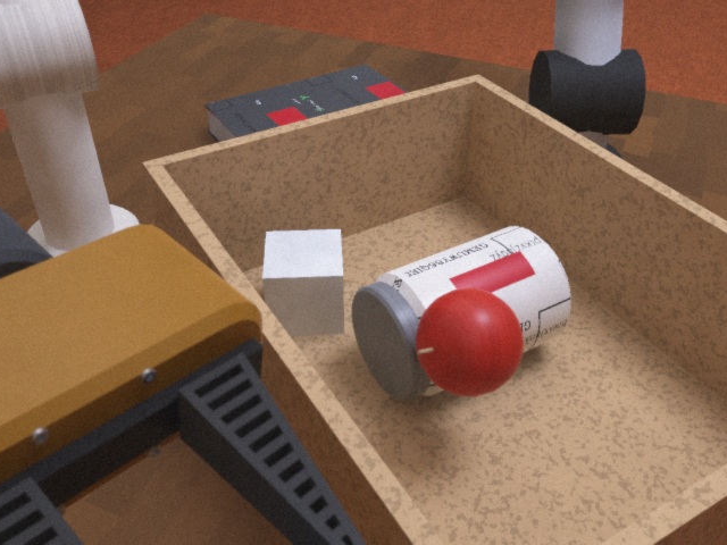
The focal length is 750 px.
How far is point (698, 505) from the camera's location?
315 mm

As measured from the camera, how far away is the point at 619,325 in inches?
22.66

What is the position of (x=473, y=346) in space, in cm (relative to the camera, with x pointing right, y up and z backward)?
(5.9, -4.0, -40.6)

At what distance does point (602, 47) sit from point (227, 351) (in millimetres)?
511

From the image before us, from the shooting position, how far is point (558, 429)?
1.627 feet

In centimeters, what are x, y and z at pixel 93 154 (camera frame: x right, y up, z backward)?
(-20.5, 8.9, -57.5)

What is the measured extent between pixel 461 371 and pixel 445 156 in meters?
0.310

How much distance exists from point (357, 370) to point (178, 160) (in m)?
0.197

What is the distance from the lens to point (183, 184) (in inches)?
21.75

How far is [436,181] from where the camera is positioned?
0.687m

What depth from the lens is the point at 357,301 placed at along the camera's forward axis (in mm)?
507

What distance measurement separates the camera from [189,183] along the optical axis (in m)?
0.554

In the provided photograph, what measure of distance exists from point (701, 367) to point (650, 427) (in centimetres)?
6.5

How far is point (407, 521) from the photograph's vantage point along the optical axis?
12.21 inches

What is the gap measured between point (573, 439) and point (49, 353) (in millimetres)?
363

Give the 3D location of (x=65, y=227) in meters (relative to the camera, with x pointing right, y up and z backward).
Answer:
(-0.230, 0.035, -0.583)

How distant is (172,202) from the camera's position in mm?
498
